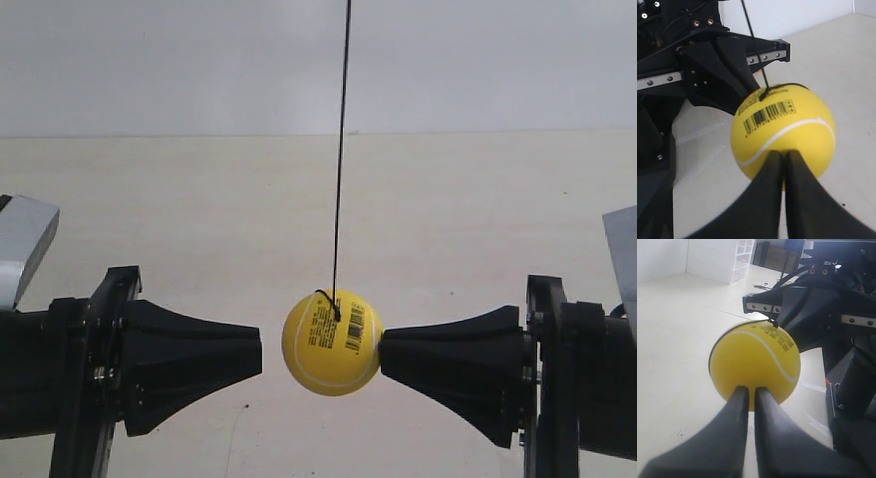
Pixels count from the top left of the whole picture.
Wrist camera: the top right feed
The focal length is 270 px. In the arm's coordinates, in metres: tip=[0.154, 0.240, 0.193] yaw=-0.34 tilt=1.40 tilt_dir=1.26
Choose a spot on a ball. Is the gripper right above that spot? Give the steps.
Ball: pixel (783, 129)
Spot straight below the gripper: (785, 169)
Error right in the image ≈ 0.003 m
Error up in the image ≈ 0.004 m
Image right, in the arm's axes = (cos(yaw), sin(yaw)) = (cos(-0.34), sin(-0.34)) = (0.943, -0.333)
Image up, in the arm's axes = (-sin(yaw), cos(yaw)) = (0.333, 0.943)
Move = error right × image right + error up × image up = 0.003 × (0.943, -0.333) + 0.004 × (0.333, 0.943) = (0.004, 0.003) m
Target = tip + move = (0.154, 0.240) + (0.004, 0.003) = (0.158, 0.243) m
Length of the move = √(0.004² + 0.003²) = 0.005 m
Lined up (within 0.02 m)? 0.005 < 0.02, so yes
